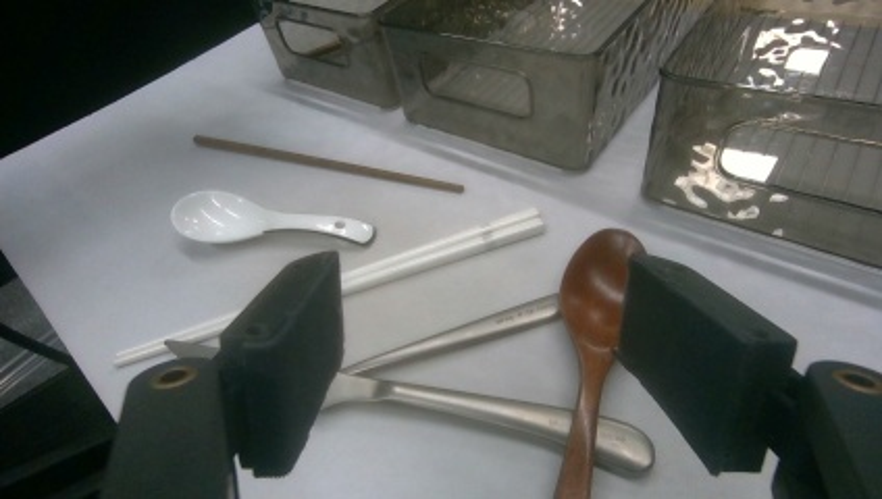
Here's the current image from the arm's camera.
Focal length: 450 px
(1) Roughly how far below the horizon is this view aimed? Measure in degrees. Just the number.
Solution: 48
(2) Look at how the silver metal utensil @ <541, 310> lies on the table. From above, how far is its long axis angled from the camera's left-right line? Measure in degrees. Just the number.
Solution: 16
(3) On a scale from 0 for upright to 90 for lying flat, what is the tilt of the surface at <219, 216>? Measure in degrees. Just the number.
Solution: 69
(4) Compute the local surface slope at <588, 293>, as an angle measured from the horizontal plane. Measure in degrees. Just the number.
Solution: 18
